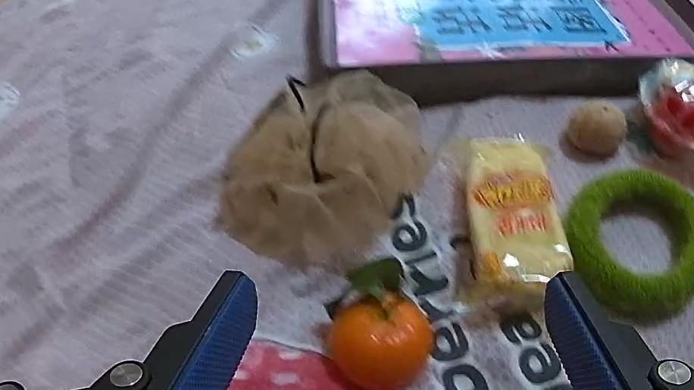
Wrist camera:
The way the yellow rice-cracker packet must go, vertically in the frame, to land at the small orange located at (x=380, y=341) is down.
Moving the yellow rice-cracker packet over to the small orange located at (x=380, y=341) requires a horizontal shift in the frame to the left.
